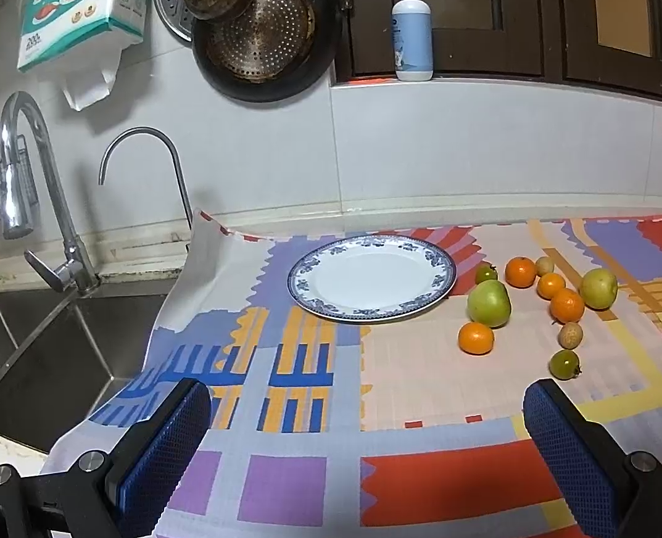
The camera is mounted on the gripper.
Q: which one is more distant the surface at (208,52) or the surface at (219,420)
Answer in a sentence.
A: The surface at (208,52) is farther.
Q: the surface at (81,431) or the surface at (551,219) nearer to camera
Answer in a sentence.
A: That's the surface at (81,431).
Q: How far off is the surface at (297,370) from whoever took this picture (cm)? Tell me briefly.
A: 35.9cm.
Q: How far back from the lens is the surface at (245,342) (cm)? Tell me briefly.
A: Roughly 40.9cm.
Q: How far back from the lens is the surface at (368,194) (cm)? Tell me briefly.
A: 59.9cm or so.
